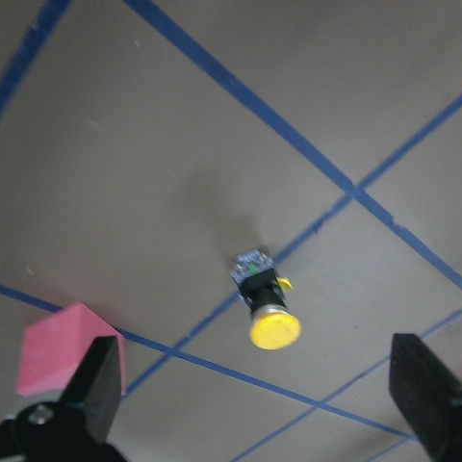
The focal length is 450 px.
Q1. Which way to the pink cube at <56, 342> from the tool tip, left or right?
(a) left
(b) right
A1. a

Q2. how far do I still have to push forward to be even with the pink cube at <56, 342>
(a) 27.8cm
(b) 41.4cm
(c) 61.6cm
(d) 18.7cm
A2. d

